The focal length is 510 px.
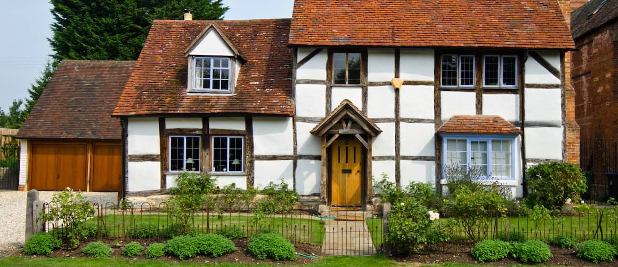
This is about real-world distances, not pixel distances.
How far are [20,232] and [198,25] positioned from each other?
1029 cm

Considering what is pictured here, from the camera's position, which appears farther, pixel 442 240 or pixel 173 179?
pixel 173 179

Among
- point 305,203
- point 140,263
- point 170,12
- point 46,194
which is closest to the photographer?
point 140,263

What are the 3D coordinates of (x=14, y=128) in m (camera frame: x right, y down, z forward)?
(-22.60, -0.39, 39.00)

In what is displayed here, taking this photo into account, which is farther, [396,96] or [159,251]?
[396,96]

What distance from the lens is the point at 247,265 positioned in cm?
1052

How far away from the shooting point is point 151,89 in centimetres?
1802

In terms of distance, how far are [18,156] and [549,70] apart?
24.1 meters

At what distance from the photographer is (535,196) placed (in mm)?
16484

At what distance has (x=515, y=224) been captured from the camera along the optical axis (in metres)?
14.5

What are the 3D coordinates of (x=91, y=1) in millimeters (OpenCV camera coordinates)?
(-15094, -9130, 35375)

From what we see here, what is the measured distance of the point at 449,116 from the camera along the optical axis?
1741 centimetres

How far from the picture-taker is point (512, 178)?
17000 millimetres

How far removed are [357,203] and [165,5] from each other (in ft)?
82.9

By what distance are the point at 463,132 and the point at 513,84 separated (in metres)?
2.66

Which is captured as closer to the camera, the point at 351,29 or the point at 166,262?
the point at 166,262

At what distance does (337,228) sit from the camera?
44.5 ft

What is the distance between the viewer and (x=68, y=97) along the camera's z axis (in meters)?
25.7

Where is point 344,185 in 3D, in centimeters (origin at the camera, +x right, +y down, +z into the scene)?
(124, 177, 1748)

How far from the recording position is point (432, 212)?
11086 millimetres

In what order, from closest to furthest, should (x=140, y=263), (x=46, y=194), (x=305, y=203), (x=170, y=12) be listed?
(x=140, y=263), (x=305, y=203), (x=46, y=194), (x=170, y=12)

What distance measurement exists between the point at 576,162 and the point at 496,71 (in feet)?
14.5

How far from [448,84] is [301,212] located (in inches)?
263
